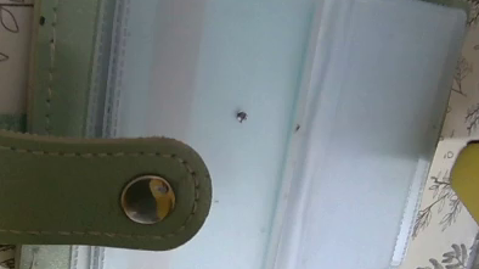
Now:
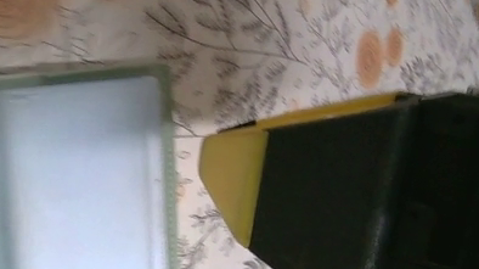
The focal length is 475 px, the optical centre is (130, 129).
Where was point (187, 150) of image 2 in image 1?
[451, 105]
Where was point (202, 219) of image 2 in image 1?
[438, 184]
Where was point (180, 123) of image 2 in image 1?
[456, 76]
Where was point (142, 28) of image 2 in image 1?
out of view
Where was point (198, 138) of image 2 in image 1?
[461, 95]
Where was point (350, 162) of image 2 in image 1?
out of view
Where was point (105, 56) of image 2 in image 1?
out of view
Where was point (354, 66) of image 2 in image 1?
out of view
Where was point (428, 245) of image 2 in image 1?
out of view
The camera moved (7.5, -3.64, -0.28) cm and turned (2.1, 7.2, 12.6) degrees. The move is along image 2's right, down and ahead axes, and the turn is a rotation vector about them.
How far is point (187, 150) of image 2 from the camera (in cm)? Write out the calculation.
Same point in image 1: (451, 105)
Lens distortion: small
Without the rotation = (451, 105) rotated by (-2.1, -7.2, -12.6) degrees = (360, 65)
Disparity in x = 360 − 187 = 173 px
Pixels from centre = 360 − 130 = 230 px
Depth = (focal length × move right − pixels from centre × move ahead) / disparity = (475 × 7.5 − 230 × (-0.28)) / 173 = (3562.5 − (-64.4)) / 173 = 3626.9 / 173 = 21.0 cm
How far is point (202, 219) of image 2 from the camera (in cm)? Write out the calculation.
Same point in image 1: (438, 184)
Lens distortion: small
Without the rotation = (438, 184) rotated by (-2.1, -7.2, -12.6) degrees = (366, 139)
Disparity in x = 366 − 202 = 164 px
Pixels from centre = 366 − 130 = 236 px
Depth = (focal length × move right − pixels from centre × move ahead) / disparity = (475 × 7.5 − 236 × (-0.28)) / 164 = (3562.5 − (-66.08)) / 164 = 3628.58 / 164 = 22.1 cm
